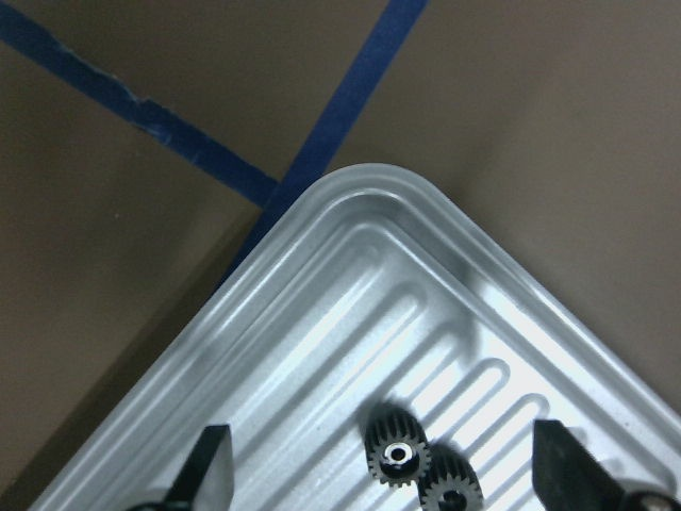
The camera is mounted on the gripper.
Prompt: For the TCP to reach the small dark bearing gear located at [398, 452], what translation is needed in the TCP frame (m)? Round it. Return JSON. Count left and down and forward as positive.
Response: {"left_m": -0.01, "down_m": 0.01, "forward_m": 0.01}

